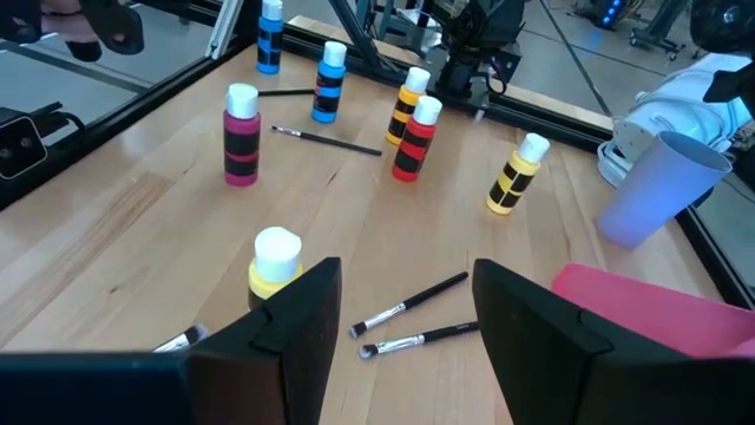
> How far do I shift left or right to line up with the pink black-banded bottle near (x=242, y=133)?
13.4 cm to the left
> Check the distance from my fingertips to the yellow bottle near (x=275, y=262).
About 13.4 cm
> Determine if the end effector, advanced 20 cm along its pointing direction, would still be short of the pink black-banded bottle near (x=242, y=133). Answer yes or no.
Yes
